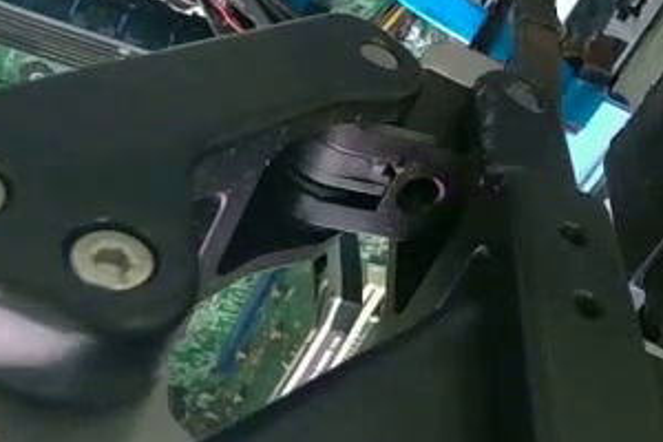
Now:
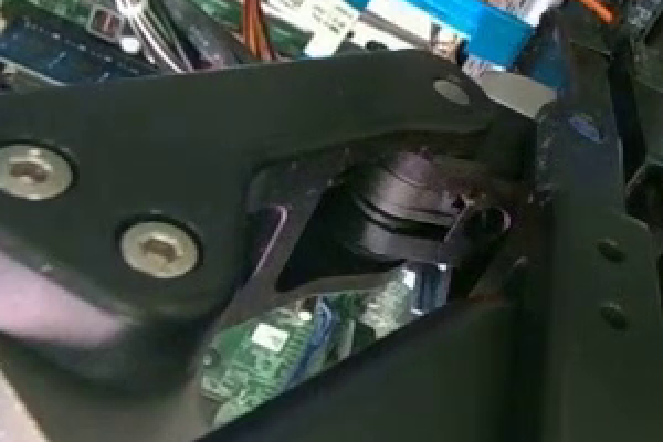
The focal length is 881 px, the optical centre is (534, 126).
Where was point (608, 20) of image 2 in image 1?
out of view
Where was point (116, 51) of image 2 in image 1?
out of view
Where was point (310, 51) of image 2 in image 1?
out of view
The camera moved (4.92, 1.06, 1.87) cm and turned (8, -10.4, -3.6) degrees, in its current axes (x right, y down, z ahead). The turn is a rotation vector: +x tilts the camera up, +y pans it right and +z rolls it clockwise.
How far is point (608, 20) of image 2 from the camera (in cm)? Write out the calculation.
In image 1: out of view, so can't triangulate
Depth: about 15.8 cm
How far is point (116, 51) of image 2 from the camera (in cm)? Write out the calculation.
In image 1: out of view, so can't triangulate
Depth: about 29.9 cm
